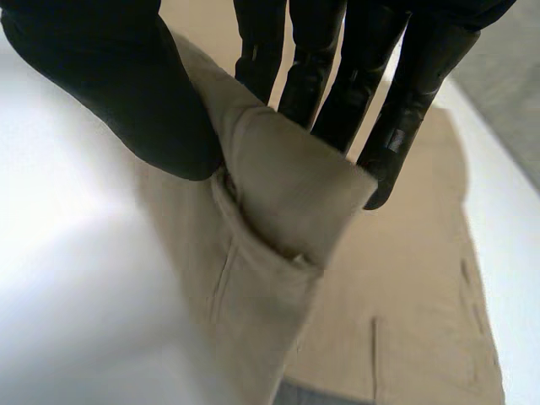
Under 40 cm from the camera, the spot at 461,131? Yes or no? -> no
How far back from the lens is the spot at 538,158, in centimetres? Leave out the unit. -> 59.7
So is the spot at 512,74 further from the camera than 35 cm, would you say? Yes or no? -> yes
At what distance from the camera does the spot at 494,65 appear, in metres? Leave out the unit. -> 0.631
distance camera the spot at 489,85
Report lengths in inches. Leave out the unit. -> 25.3
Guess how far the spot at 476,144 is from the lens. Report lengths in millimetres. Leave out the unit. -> 587
